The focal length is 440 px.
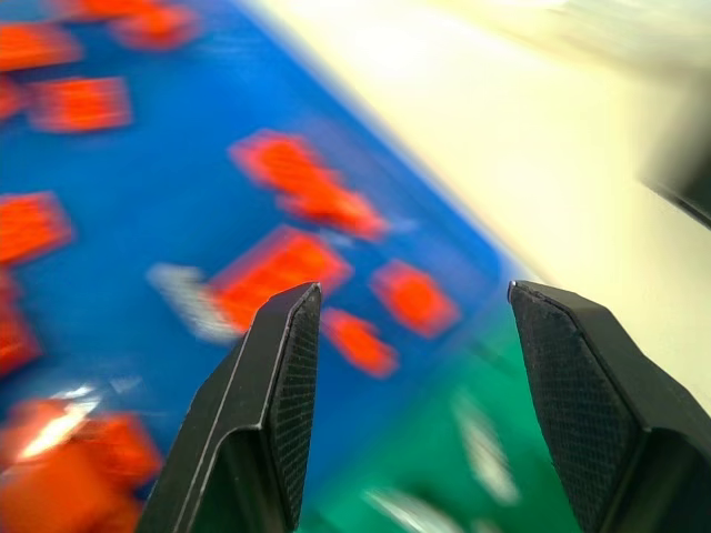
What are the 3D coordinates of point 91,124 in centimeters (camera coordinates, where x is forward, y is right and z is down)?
(25.8, -15.4, -8.4)

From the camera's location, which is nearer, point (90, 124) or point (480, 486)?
point (480, 486)

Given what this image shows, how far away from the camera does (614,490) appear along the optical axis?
0.063 m

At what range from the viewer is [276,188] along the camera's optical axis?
0.801ft

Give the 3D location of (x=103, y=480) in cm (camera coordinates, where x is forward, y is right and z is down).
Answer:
(16.6, -9.4, 8.2)

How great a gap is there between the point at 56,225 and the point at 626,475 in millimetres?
253

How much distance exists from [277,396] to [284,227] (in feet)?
0.572

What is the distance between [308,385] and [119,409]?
14.1 centimetres

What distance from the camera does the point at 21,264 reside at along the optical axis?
208mm

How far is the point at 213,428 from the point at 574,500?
59mm

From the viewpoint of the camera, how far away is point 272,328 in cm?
7.5

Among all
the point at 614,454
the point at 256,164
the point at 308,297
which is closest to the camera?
the point at 614,454

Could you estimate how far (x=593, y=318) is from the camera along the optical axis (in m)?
0.073

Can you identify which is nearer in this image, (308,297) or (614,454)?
(614,454)

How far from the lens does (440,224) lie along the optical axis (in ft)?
0.796

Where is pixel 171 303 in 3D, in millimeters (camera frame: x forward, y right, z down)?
(208, -85, 18)

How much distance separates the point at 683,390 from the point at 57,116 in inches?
12.36

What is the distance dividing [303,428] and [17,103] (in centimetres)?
28.9

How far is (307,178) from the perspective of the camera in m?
0.249

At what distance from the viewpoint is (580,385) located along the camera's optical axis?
7.1 cm

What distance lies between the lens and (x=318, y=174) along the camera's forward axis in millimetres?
250

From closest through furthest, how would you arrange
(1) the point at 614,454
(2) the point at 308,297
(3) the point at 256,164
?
(1) the point at 614,454
(2) the point at 308,297
(3) the point at 256,164

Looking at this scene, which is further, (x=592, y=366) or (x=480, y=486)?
(x=480, y=486)
